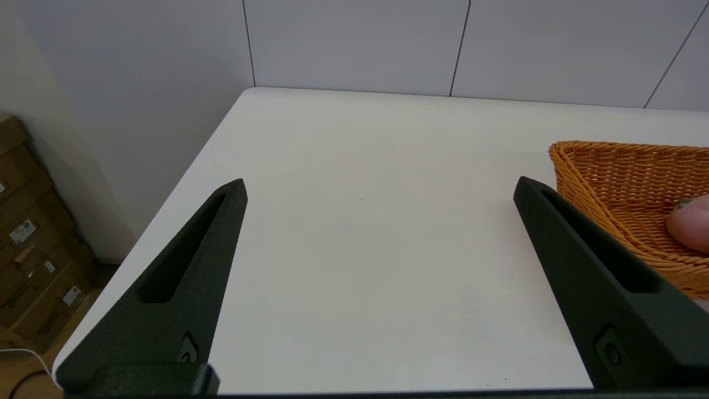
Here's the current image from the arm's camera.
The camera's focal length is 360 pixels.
Input: Depth comparison between the point at x=71, y=235 and the point at x=238, y=114: which is farther? Tell me briefly.
Output: I'd go with the point at x=71, y=235.
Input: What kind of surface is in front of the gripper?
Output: It is a plain, smooth white tabletop.
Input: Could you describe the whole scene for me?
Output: Two dark gripper fingers reach over a mostly empty white table. A woven orange-brown basket holding a pinkish, rounded item sits at the right, partly out of view. Pale panels stand behind the table, and cardboard boxes are stacked on the floor at the left.
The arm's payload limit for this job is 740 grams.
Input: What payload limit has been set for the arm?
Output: The payload limit is 740 grams.
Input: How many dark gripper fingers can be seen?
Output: Two fingers.
Input: Work out whether the basket near x=614, y=171 or the point at x=625, y=17 is the more distant one. Tell me briefly.
Output: The point at x=625, y=17 is further away.
